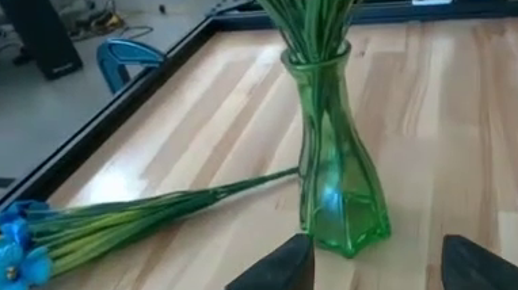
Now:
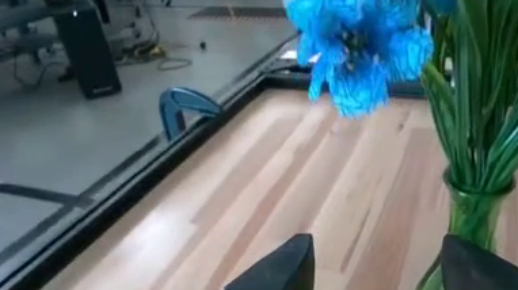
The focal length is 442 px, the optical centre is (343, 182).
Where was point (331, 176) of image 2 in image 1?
[289, 112]
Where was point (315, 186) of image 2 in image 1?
[272, 124]
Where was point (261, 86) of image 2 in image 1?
[209, 29]
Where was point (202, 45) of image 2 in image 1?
[161, 8]
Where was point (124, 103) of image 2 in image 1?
[87, 80]
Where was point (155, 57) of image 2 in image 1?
[113, 28]
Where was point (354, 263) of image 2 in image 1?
hidden
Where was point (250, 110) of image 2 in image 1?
[199, 56]
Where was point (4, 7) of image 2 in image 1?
out of view
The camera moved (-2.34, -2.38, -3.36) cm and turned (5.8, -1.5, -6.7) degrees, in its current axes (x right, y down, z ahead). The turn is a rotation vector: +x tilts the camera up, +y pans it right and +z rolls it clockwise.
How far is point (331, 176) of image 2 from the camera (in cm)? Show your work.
In image 1: (289, 112)
Lens distortion: small
Corrected for the turn = (289, 112) rotated by (-5.8, 1.5, 6.7) degrees = (307, 152)
Parallax in x = 307 - 331 = -24 px
Pixels from centre = 307 - 343 = -36 px
Depth = (focal length × move right - pixels from centre × move ahead) / parallax = (442 × (-2.34) - (-36) × (-3.36)) / (-24) = (-1034.28 - 120.96) / (-24) = -1155.24 / (-24) = 48.1 cm
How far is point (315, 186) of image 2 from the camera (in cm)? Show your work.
In image 1: (272, 124)
Lens distortion: small
Corrected for the turn = (272, 124) rotated by (-5.8, 1.5, 6.7) degrees = (289, 162)
Parallax in x = 289 - 315 = -26 px
Pixels from centre = 289 - 343 = -54 px
Depth = (focal length × move right - pixels from centre × move ahead) / parallax = (442 × (-2.34) - (-54) × (-3.36)) / (-26) = (-1034.28 - 181.44) / (-26) = -1215.72 / (-26) = 46.8 cm
